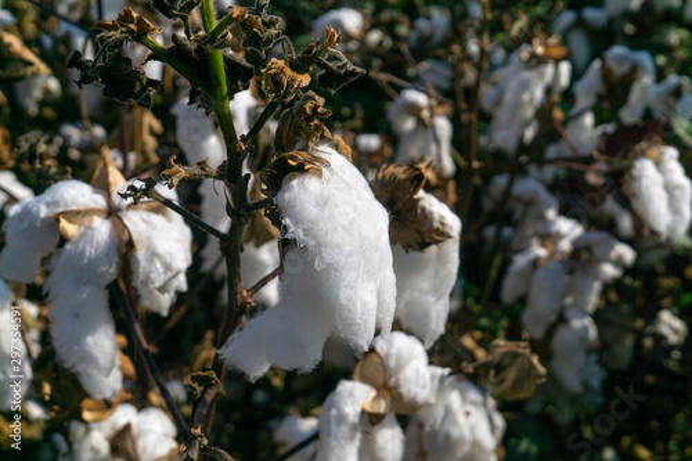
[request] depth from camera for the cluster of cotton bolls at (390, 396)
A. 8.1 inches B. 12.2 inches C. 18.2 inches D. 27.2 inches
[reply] C.
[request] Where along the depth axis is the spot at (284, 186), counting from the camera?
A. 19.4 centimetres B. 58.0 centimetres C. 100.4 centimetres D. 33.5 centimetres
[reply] D.
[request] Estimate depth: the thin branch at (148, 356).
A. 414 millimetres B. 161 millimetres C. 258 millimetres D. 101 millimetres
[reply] A.
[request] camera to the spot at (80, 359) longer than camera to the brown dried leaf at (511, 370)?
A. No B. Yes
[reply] A.
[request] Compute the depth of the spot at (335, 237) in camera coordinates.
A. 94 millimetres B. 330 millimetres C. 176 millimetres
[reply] B.
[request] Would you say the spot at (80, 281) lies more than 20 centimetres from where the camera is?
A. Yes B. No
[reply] A.
